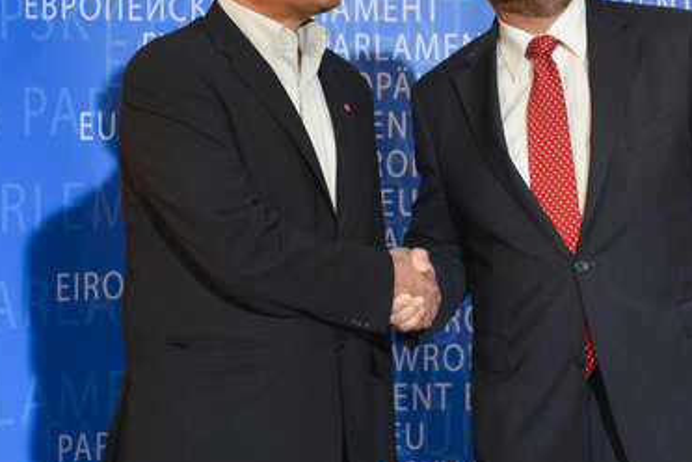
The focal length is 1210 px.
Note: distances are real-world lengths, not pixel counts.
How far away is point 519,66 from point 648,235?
0.45m

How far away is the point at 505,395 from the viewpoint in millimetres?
2281

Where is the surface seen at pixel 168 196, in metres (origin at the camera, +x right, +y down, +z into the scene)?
(-0.31, -0.06, 2.17)

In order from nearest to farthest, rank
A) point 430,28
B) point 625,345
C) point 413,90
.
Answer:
point 625,345 → point 413,90 → point 430,28

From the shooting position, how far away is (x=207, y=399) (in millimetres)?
2174

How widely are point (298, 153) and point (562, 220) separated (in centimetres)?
51

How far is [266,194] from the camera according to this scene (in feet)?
7.33

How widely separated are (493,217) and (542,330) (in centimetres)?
24

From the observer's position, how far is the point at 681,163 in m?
2.21

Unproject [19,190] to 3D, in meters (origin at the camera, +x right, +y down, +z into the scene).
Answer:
(-0.93, -0.12, 3.53)

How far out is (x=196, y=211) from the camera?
213 centimetres

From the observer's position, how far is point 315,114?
2418 millimetres

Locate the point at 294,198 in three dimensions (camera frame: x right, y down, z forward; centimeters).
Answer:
(-9, -6, 226)

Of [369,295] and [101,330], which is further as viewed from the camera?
[101,330]

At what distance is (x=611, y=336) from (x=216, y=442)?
28.3 inches

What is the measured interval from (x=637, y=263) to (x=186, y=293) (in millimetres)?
812

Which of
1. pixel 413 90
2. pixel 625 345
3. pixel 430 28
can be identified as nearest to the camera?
pixel 625 345

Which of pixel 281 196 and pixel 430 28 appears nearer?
pixel 281 196

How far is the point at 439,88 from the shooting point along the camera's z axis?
2501mm

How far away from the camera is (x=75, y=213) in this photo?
3.53m

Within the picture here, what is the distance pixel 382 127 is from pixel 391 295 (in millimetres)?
1402

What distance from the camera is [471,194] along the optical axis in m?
2.36
